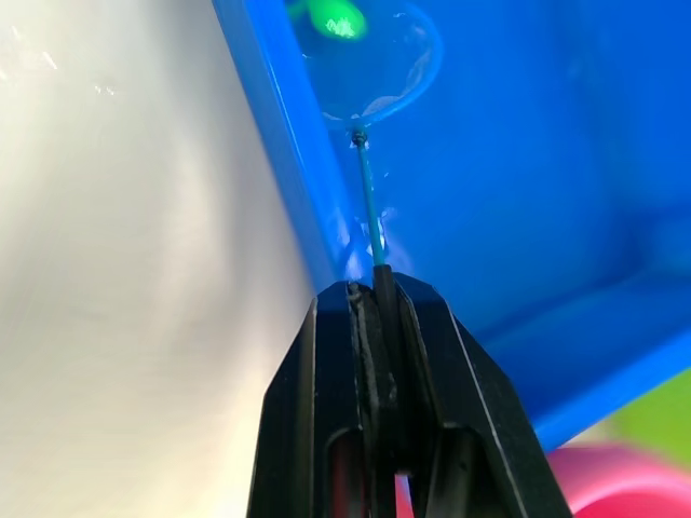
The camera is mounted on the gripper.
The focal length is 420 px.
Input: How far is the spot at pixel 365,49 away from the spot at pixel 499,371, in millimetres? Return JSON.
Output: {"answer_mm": 143}
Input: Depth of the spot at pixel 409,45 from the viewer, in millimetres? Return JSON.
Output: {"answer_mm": 169}
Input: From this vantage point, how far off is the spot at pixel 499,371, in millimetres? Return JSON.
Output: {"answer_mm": 65}
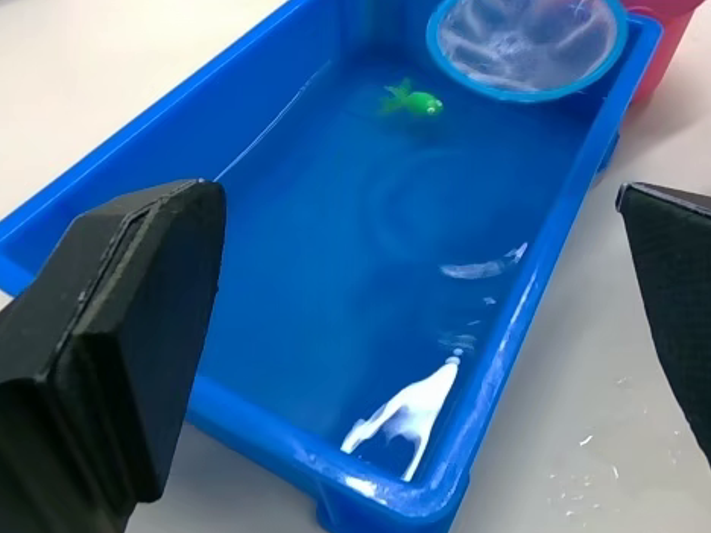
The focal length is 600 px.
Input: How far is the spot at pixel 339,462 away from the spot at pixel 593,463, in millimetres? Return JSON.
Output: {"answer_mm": 110}
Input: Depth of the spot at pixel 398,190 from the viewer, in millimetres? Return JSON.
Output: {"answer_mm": 311}
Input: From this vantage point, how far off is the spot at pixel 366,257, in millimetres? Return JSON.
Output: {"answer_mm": 282}
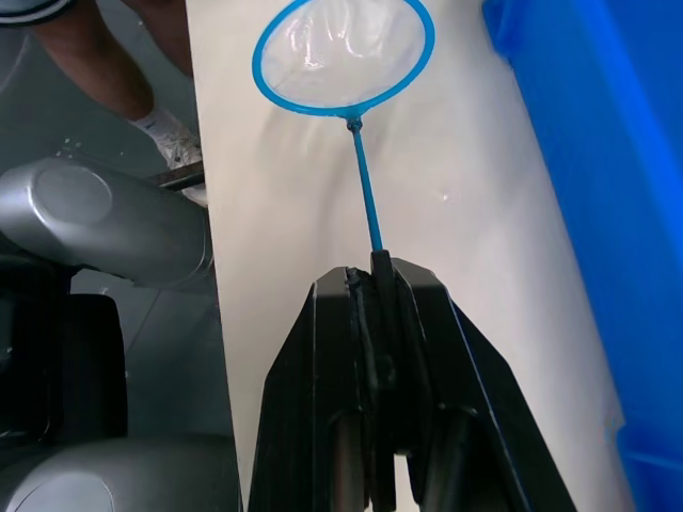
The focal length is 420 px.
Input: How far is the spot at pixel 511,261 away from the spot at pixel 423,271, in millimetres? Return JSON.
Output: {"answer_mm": 132}
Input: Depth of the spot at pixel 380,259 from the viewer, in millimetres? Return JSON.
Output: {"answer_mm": 86}
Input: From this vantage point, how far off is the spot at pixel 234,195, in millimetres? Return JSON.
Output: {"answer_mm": 236}
